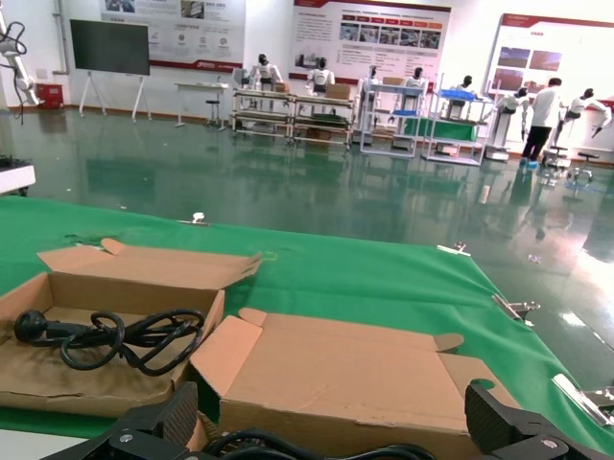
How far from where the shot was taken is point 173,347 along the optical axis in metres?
0.46

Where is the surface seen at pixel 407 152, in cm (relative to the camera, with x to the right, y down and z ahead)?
(159.0, -129.2, 608.5)

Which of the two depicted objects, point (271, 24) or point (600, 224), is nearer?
point (600, 224)

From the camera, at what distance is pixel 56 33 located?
5936 mm

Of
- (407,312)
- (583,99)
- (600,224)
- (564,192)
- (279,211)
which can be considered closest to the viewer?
(407,312)

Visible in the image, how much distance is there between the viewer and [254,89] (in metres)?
6.05

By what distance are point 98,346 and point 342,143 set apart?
249.23 inches

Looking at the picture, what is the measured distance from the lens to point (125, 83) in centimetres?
632.6

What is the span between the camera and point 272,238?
0.83 metres

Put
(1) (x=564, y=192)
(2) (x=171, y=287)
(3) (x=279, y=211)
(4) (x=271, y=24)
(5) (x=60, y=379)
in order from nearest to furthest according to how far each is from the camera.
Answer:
(5) (x=60, y=379) < (2) (x=171, y=287) < (3) (x=279, y=211) < (1) (x=564, y=192) < (4) (x=271, y=24)

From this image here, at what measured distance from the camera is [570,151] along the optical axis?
5.87 metres

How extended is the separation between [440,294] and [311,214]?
2807mm

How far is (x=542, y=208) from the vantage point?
4277 millimetres

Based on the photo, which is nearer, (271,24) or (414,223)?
(414,223)

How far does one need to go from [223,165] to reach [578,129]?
5432 mm

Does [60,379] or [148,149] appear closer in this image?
[60,379]

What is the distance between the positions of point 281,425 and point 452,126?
19.648ft

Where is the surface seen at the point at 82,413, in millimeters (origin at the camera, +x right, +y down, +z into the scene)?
(-208, 167, 342)

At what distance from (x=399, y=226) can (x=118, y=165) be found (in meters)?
3.15

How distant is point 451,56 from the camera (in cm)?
598.7

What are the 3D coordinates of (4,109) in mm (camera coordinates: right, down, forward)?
(-3869, -1562, 4719)

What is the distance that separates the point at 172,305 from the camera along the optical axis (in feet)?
1.69

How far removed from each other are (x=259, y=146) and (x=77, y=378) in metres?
5.60
